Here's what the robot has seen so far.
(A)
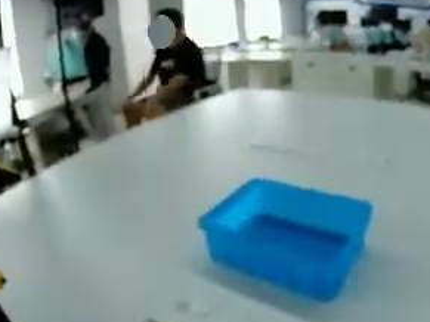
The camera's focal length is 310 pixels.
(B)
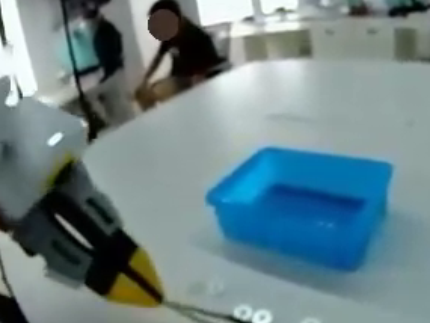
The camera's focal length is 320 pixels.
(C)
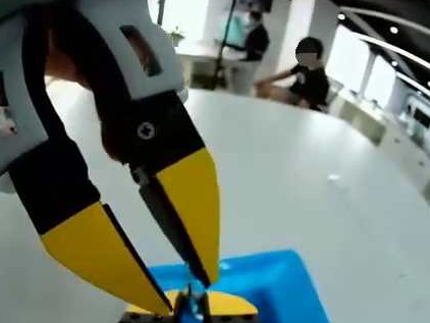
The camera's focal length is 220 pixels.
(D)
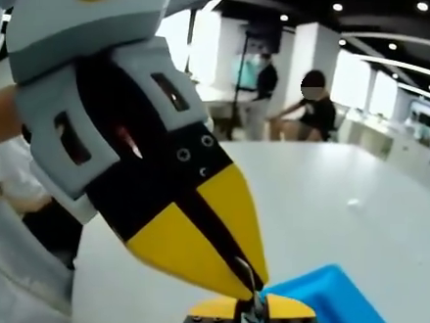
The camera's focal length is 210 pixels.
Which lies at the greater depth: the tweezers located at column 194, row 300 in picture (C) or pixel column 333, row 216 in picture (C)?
pixel column 333, row 216 in picture (C)
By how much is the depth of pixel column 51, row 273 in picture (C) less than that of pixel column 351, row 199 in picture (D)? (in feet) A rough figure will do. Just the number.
1
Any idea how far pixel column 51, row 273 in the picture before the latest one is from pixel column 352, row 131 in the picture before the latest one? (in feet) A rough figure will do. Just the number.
3
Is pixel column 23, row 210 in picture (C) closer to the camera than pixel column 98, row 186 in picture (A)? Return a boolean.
true
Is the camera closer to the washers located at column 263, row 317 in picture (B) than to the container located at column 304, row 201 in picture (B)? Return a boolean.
true
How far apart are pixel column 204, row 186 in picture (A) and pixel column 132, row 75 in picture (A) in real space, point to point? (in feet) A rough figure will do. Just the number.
13
